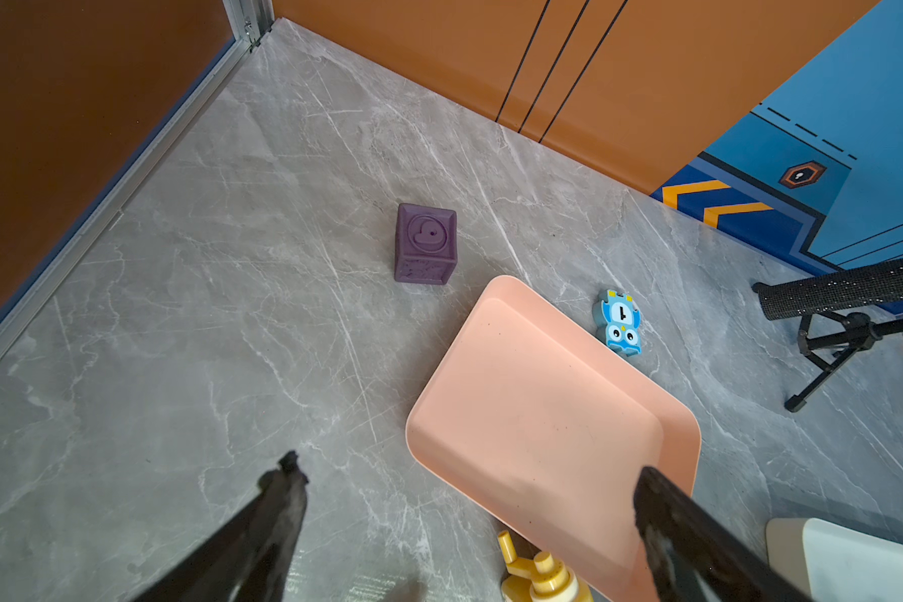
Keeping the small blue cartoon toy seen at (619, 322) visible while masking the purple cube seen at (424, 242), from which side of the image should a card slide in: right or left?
left
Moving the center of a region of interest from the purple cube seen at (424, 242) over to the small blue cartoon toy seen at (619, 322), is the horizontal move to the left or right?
right
